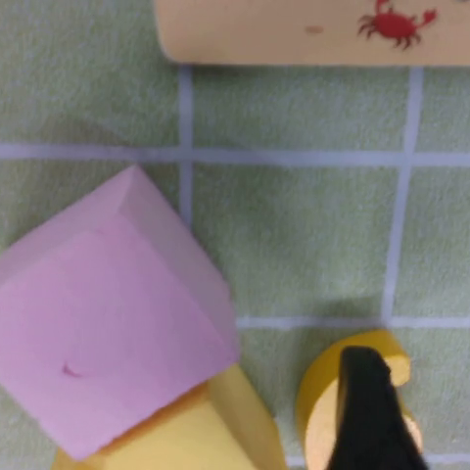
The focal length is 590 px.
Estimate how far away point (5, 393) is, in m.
0.143
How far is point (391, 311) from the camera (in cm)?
14.4
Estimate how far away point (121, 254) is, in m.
0.095
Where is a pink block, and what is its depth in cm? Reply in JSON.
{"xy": [101, 317], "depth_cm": 9.8}
